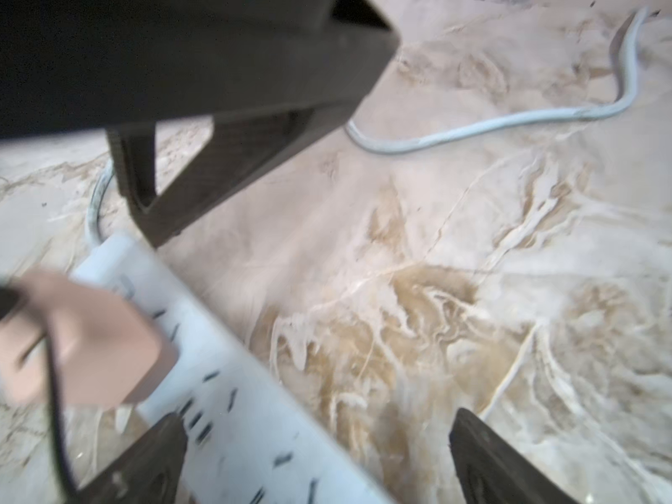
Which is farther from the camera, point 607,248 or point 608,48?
point 608,48

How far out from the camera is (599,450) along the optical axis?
116 mm

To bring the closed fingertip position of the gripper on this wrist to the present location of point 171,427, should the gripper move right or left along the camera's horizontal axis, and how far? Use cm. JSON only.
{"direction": "left", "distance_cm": 4.4}

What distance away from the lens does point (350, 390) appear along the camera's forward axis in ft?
0.433

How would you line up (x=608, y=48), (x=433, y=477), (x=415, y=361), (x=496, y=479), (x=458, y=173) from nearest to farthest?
(x=496, y=479) → (x=433, y=477) → (x=415, y=361) → (x=458, y=173) → (x=608, y=48)

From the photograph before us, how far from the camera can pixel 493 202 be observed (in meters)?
0.186

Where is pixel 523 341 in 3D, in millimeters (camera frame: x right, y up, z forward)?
(89, -40, 140)

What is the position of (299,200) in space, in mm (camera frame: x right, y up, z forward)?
(-27, 33, 198)

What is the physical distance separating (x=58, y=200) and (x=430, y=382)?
301 mm

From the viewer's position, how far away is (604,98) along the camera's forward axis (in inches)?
9.04

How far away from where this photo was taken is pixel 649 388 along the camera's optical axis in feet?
0.416

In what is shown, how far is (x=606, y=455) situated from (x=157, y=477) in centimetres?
16.2

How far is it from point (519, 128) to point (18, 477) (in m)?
0.351

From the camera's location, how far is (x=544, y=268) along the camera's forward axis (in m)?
0.159

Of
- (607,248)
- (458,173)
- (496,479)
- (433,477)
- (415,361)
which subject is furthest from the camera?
(458,173)

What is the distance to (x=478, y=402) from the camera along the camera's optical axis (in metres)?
0.127

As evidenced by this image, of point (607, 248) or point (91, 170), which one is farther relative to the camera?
point (91, 170)

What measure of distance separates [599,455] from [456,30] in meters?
0.343

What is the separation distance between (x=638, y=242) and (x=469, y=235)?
8.4 centimetres

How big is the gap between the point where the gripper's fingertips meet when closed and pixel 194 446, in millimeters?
46

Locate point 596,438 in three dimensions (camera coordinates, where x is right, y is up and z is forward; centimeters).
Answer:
(10.4, -7.0, 11.8)

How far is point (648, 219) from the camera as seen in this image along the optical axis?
171 millimetres

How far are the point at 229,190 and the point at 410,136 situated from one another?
19.4 centimetres

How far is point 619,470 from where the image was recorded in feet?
0.369

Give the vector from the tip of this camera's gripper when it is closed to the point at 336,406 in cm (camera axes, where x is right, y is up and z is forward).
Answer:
(0.6, -1.3, 3.5)

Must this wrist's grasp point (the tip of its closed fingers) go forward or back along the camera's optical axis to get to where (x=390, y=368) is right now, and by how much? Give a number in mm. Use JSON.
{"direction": "forward", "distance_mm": 43}
